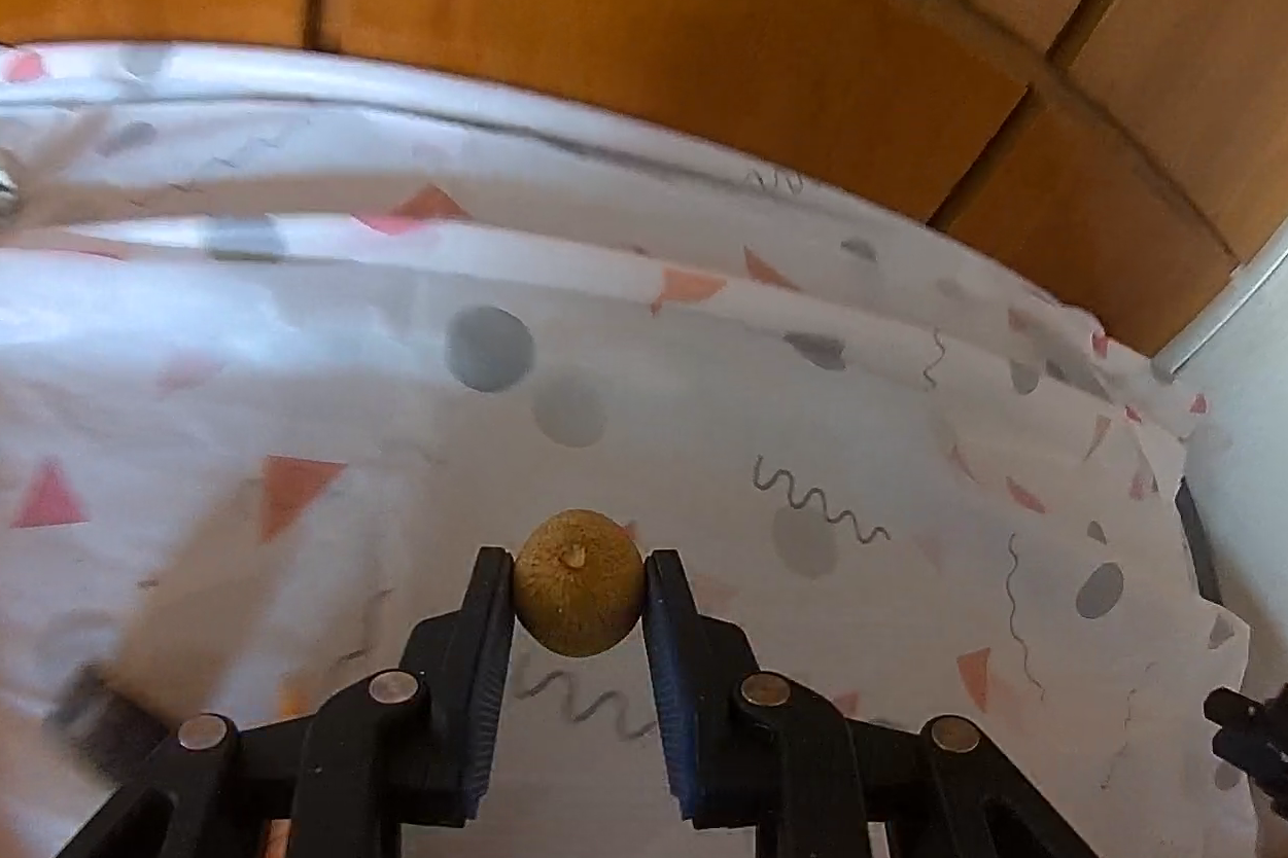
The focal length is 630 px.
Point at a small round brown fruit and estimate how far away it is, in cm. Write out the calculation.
Location: (577, 596)
Edge pixels: (513, 583), (645, 583)
Size in pixels = 645 - 513 = 132 px
True size ≈ 2.3 cm
Distance = focal length · true size / size in pixels = 630 · 2.3 / 132 = 11.0 cm
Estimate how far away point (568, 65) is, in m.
0.284
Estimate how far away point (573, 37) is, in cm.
27.2
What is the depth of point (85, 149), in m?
0.223
